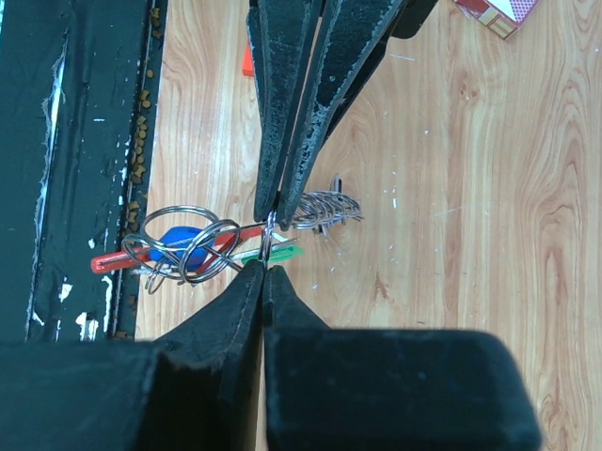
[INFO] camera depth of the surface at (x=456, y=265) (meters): 0.359
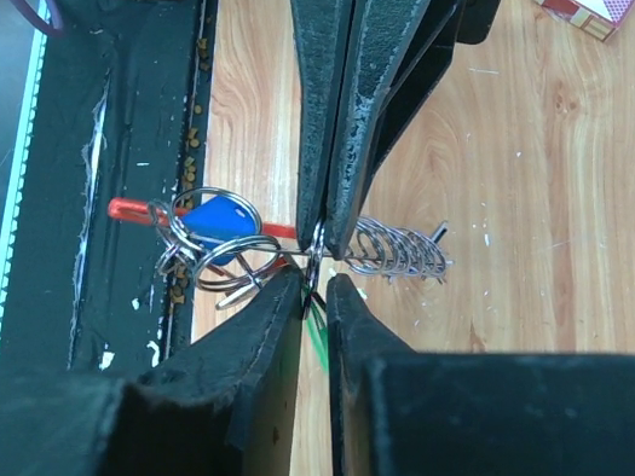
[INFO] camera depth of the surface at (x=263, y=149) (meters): 0.394
